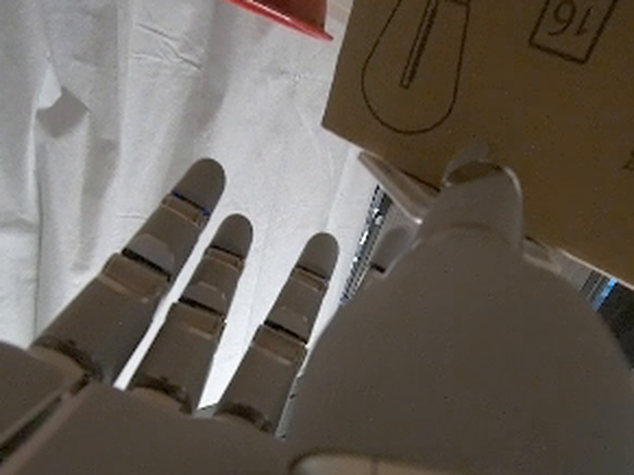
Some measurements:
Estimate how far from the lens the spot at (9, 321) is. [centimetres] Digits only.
74.0
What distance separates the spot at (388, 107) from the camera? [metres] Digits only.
0.169
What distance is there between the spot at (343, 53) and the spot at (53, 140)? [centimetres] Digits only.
61.6
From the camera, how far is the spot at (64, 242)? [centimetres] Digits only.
71.8
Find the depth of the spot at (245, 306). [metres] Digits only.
1.102
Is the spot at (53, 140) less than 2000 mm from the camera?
Yes
